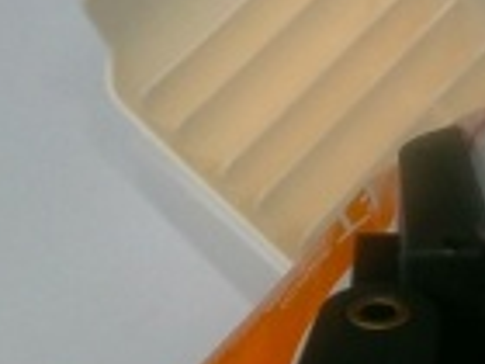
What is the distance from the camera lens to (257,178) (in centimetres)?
31.8

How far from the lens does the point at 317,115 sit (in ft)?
1.05

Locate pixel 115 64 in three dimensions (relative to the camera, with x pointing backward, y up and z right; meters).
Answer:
(-0.360, 0.054, -0.055)

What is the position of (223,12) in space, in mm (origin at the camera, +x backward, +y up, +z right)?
(-365, 81, -7)

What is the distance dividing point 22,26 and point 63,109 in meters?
0.07

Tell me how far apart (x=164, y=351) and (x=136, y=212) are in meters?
0.07

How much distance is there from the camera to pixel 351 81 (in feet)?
1.06

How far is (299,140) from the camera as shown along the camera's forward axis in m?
0.32

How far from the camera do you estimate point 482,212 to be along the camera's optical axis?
88 millimetres

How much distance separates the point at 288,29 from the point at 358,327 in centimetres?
27.9

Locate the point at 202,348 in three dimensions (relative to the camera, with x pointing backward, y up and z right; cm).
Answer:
(-35.7, -7.6, -1.6)

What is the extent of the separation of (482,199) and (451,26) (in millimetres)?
244

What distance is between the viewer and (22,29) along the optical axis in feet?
1.50

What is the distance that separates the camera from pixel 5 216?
0.41m

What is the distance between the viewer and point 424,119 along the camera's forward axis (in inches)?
12.18

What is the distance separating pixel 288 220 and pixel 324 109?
50 millimetres

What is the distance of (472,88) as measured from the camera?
308 millimetres

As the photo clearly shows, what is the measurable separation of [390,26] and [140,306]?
0.18 m
